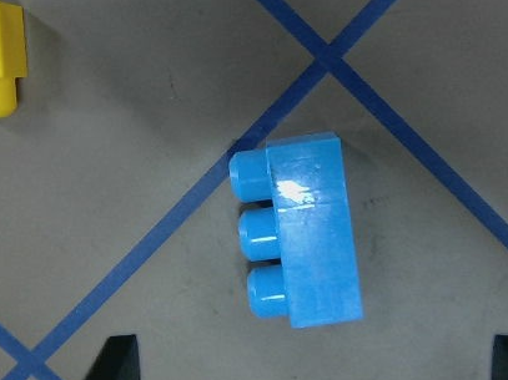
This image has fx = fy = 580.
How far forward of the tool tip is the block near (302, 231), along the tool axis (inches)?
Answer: Approx. 5.1 inches.
